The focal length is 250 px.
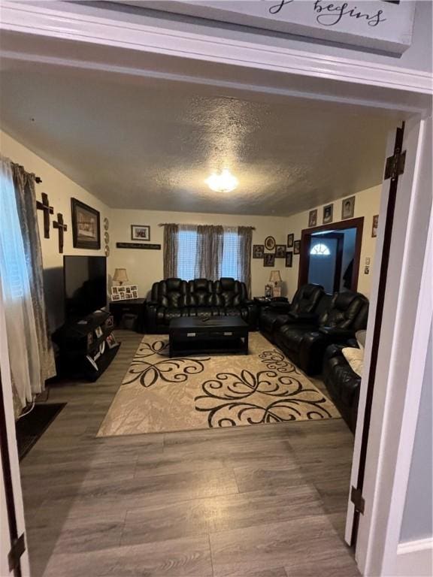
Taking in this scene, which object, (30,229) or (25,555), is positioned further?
(30,229)

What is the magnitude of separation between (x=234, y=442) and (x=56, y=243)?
9.74 ft

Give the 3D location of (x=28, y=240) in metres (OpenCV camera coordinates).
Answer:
(-1.73, -0.44, 2.28)

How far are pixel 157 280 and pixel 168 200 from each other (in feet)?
6.17

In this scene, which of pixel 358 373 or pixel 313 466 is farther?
pixel 358 373

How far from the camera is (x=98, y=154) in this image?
8.25ft

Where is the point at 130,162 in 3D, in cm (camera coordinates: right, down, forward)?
(-94, -137, 270)

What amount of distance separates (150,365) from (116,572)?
2160mm

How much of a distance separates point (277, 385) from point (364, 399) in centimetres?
175

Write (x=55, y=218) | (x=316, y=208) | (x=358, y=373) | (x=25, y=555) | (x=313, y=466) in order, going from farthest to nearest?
(x=316, y=208) → (x=55, y=218) → (x=358, y=373) → (x=313, y=466) → (x=25, y=555)

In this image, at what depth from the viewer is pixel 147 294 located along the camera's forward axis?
18.3 ft

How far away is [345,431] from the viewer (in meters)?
2.05

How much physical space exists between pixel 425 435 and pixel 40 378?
292 centimetres

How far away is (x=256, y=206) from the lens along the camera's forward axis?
4.75 metres

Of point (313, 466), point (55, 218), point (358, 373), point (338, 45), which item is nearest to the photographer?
point (338, 45)

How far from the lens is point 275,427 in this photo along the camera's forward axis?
2.07 metres

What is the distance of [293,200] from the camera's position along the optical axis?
4.25 m

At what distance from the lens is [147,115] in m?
1.77

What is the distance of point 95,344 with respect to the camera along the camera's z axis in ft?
9.70

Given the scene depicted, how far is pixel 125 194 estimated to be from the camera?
13.4 ft

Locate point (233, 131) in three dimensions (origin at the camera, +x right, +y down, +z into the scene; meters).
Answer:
(0.13, -1.25, 1.97)

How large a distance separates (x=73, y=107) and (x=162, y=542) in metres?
2.64

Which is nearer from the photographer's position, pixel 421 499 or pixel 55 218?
pixel 421 499
